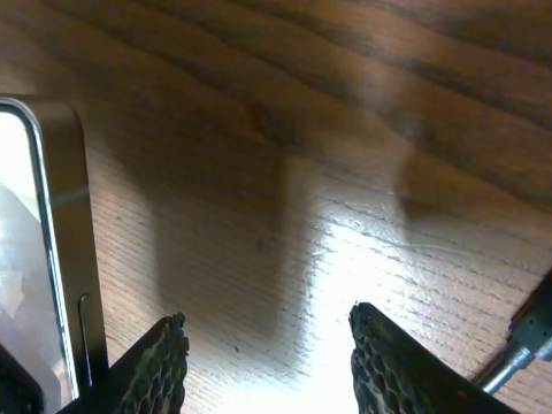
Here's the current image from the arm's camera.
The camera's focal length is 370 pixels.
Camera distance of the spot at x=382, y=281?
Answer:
about 12 cm
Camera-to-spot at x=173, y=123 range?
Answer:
about 14 cm
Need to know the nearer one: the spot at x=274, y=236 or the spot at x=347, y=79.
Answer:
the spot at x=347, y=79
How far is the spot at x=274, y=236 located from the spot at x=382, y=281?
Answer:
about 4 cm
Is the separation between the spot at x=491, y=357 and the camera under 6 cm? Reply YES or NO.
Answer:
NO
